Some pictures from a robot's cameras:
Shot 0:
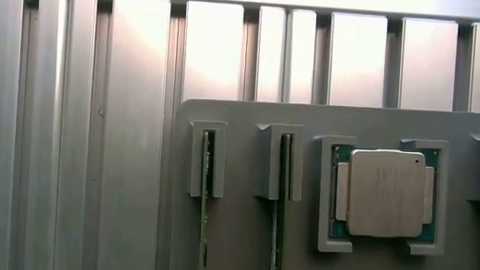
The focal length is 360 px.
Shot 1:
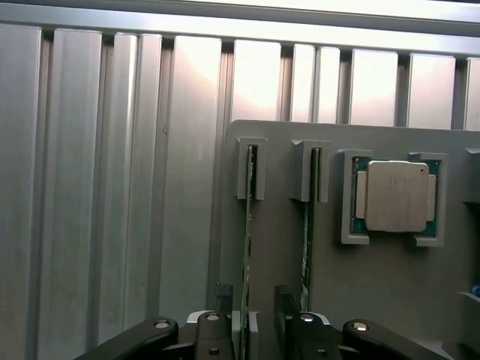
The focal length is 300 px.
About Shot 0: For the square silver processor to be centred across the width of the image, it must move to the left.
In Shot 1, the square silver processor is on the right.
